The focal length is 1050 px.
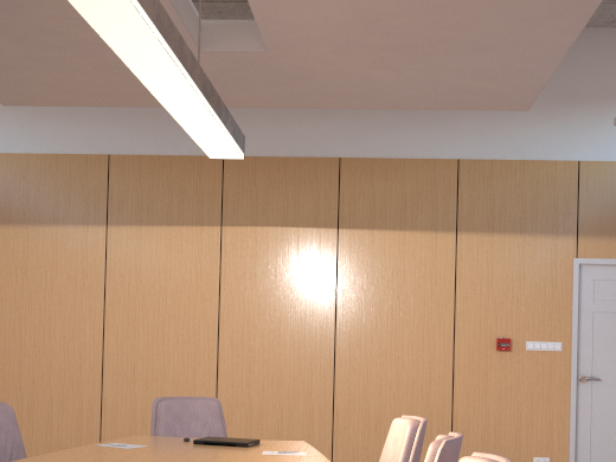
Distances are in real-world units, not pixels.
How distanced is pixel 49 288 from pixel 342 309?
9.10ft

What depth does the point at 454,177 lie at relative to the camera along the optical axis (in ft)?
31.9

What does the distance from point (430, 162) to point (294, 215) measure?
4.39 feet

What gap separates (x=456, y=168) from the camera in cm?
973

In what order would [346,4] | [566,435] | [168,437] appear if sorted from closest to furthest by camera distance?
[346,4] < [168,437] < [566,435]

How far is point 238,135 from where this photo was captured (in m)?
5.95

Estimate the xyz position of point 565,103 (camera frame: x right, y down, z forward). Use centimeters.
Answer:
(234, -115, 973)

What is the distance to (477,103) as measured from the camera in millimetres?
7740

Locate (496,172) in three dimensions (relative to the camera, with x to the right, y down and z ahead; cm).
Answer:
(172, -53, 970)

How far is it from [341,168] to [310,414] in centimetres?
228

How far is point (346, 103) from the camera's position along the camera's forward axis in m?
7.84

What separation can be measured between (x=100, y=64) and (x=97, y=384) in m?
3.83

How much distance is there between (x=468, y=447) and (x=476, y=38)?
4551mm

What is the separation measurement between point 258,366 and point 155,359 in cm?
97

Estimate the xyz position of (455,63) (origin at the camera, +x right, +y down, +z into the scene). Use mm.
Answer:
(916, -1036, 6659)

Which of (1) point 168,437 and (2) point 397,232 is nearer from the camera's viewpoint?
(1) point 168,437

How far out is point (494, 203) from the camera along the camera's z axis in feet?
31.7

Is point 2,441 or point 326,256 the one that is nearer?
point 2,441

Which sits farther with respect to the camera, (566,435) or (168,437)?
(566,435)

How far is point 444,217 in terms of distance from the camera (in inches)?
381

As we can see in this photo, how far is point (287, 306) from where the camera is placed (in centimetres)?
969

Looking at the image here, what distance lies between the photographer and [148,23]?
3.61 metres

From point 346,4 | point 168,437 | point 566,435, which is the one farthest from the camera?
point 566,435
